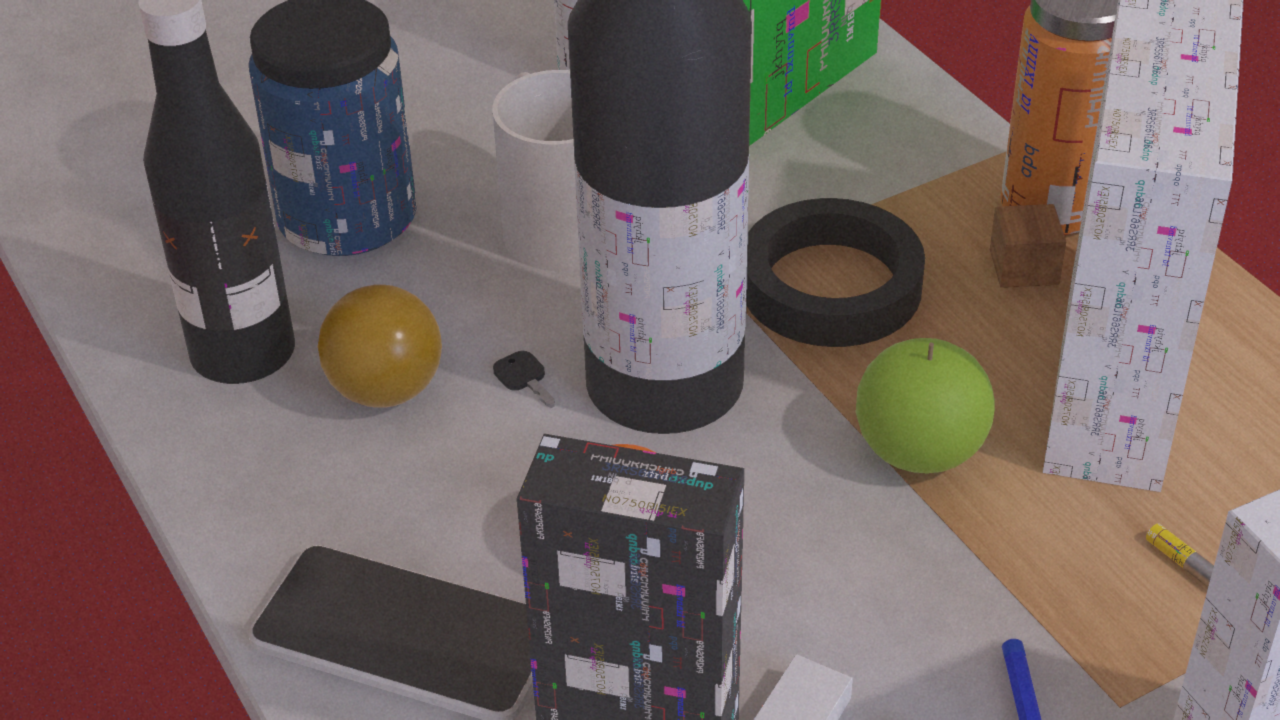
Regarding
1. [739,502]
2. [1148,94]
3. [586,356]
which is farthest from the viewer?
[586,356]

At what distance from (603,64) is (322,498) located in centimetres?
28.4

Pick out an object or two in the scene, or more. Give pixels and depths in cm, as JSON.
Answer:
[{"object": "block", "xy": [1027, 245], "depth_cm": 113.7}, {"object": "key", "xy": [523, 374], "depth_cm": 110.9}]

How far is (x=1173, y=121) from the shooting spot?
0.932 meters

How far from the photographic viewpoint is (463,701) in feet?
3.077

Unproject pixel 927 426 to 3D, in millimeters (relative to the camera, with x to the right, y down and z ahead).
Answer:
(145, 34, 1008)

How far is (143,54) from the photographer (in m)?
1.355

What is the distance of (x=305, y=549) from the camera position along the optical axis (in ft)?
3.315

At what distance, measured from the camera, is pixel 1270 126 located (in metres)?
2.605

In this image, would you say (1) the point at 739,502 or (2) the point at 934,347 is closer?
(1) the point at 739,502

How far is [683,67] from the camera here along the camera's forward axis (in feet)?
3.019

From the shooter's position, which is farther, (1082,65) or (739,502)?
(1082,65)

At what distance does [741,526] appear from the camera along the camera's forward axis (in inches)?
32.78

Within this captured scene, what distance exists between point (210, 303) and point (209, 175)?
0.084 meters

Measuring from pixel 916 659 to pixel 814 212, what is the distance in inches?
12.46

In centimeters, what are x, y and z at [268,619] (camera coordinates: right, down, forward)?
(-18.2, 12.7, 97.7)

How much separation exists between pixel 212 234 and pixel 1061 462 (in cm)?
45.8

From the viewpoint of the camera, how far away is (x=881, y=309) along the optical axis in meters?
1.113
